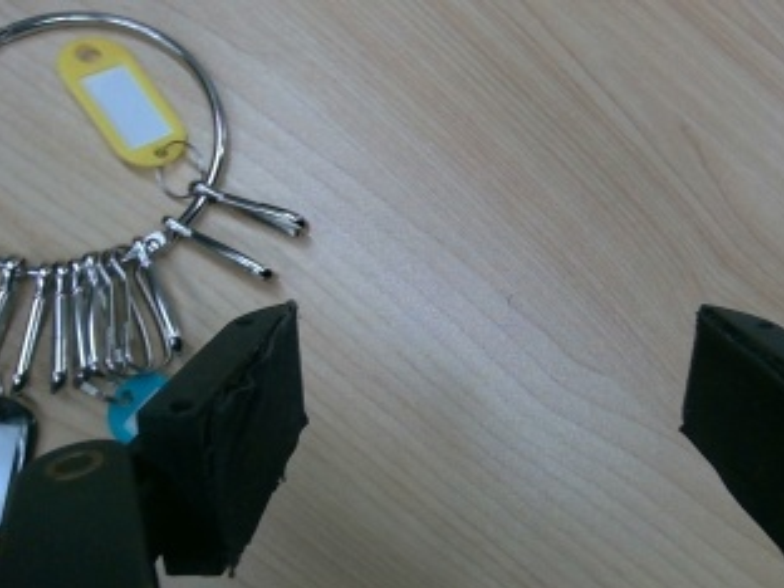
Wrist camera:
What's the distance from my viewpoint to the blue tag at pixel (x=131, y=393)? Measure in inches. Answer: 6.4 in
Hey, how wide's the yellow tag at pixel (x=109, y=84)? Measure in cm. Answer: 2.1 cm
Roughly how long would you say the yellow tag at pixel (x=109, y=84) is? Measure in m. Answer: 0.049 m
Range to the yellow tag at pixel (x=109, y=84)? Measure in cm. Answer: 17.3 cm
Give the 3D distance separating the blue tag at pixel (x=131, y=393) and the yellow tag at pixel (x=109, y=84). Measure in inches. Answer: 3.9 in
